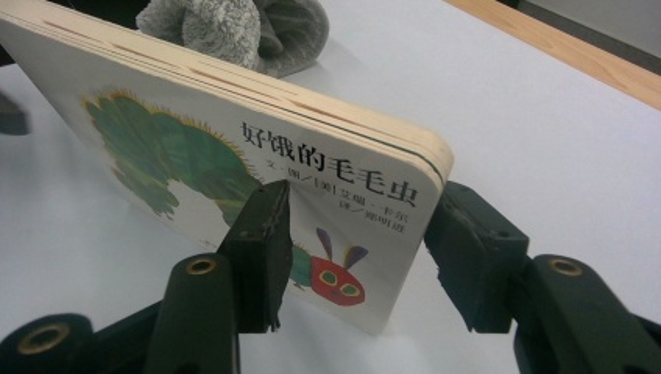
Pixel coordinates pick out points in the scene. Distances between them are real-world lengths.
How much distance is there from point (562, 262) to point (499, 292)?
1.4cm

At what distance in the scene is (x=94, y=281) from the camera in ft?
0.626

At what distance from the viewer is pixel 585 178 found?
233 millimetres

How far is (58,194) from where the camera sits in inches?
9.04

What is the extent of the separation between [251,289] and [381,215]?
0.117ft

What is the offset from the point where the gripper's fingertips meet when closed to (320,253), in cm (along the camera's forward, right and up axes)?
(1.0, -1.2, -1.7)

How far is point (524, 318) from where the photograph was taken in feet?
0.222

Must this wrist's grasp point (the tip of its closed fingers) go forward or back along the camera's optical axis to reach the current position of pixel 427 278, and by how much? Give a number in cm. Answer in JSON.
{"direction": "forward", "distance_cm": 7.8}

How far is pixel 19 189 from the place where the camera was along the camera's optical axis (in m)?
0.233

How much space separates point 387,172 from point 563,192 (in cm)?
20.9

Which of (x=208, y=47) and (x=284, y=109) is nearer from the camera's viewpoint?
(x=284, y=109)

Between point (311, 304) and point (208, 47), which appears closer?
point (311, 304)

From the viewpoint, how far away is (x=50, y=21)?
10.4cm

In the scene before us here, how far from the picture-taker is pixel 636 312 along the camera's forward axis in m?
0.178

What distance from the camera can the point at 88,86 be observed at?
0.370 feet

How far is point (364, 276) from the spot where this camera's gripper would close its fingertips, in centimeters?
2.6

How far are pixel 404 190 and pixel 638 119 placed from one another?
12.11 inches

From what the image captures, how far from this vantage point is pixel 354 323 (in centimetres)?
17.0

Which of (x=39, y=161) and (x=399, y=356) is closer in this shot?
(x=399, y=356)

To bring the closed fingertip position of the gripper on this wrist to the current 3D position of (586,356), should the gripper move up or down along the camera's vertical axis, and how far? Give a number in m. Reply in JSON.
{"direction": "down", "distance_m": 0.017}

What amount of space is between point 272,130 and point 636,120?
32.2cm

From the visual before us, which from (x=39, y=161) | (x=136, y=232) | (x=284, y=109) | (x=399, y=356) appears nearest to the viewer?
(x=284, y=109)

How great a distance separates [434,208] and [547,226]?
0.174 meters

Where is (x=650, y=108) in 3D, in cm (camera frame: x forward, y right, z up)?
(27.9, 26.6, 6.5)

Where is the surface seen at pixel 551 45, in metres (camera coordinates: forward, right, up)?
(0.375, 0.247, 0.157)

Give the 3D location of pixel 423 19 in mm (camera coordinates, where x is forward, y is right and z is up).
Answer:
(373, 103, 185)

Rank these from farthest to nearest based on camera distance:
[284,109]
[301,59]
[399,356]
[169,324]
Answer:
[301,59], [399,356], [284,109], [169,324]
